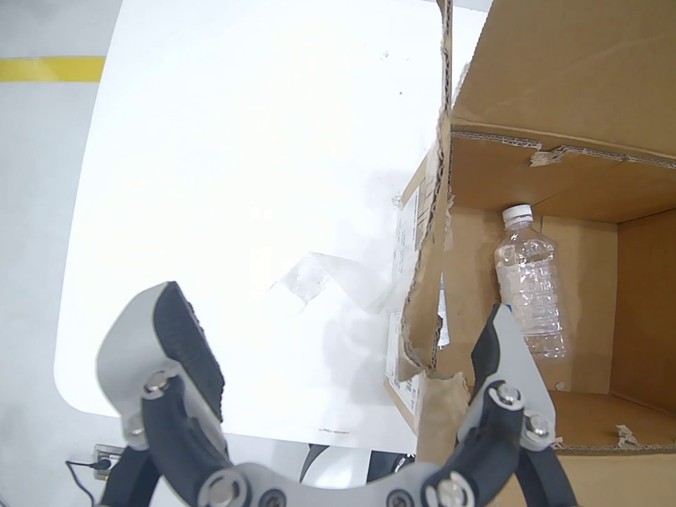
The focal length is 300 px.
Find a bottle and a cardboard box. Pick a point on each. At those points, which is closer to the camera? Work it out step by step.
Bottle: at (525, 253), depth ≈ 33.2 cm
Cardboard box: at (604, 105), depth ≈ 18.0 cm
Comparison: 18.0 < 33.2
Closer: cardboard box
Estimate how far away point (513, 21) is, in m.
0.137
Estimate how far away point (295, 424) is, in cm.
36.8
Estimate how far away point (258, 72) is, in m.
0.375
